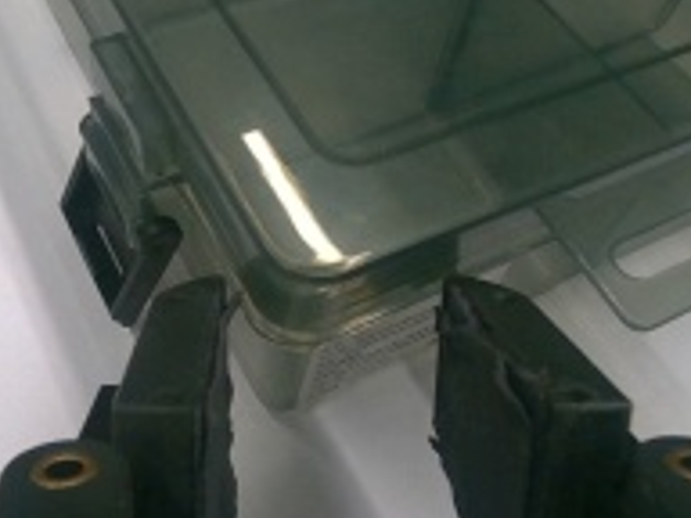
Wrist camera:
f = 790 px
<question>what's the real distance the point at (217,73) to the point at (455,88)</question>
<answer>My estimate is 28 millimetres.</answer>
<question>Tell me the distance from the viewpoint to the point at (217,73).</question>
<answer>It's roughly 90 millimetres from the lens.</answer>
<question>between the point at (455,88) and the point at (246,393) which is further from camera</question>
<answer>The point at (246,393) is farther.</answer>
